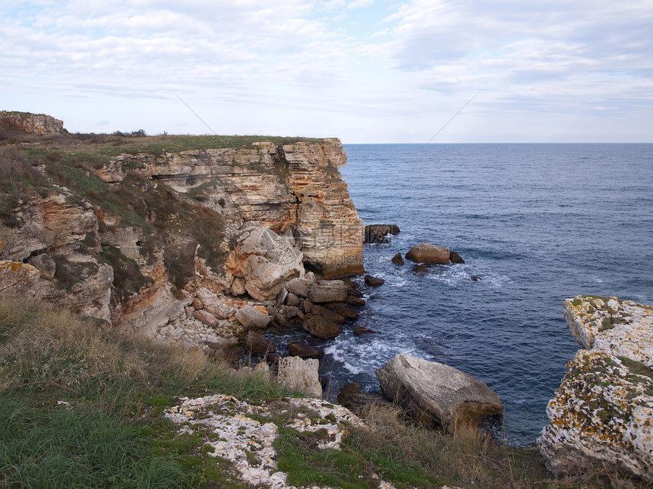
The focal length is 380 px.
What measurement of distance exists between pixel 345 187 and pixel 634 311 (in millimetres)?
25153

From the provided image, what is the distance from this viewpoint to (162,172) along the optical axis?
27984 millimetres

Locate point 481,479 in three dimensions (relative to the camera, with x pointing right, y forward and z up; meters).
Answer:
(2.98, 7.29, -4.52)

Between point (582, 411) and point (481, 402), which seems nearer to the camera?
point (582, 411)

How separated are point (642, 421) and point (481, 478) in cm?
386

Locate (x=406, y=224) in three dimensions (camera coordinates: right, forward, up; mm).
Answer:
(10732, 50906, 2747)

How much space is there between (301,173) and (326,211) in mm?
3847

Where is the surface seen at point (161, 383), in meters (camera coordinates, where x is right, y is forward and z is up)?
(-3.62, 8.33, -3.06)

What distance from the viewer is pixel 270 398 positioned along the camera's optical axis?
876 centimetres

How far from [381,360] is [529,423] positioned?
7.31 meters

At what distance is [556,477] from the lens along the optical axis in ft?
29.0

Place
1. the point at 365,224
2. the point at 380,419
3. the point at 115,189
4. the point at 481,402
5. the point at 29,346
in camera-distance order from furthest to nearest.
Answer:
1. the point at 365,224
2. the point at 115,189
3. the point at 481,402
4. the point at 380,419
5. the point at 29,346

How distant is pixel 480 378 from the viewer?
1869 centimetres

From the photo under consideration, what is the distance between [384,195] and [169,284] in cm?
5714

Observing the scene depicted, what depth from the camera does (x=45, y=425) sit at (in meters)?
5.90

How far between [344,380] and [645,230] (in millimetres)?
42692

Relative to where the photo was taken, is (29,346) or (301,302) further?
(301,302)

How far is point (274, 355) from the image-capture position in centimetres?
2019

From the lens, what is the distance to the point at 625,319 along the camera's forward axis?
412 inches

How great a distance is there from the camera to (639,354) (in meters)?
9.39

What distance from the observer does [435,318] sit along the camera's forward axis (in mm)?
25000

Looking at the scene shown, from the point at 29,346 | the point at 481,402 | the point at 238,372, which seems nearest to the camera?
the point at 29,346

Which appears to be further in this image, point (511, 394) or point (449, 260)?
point (449, 260)
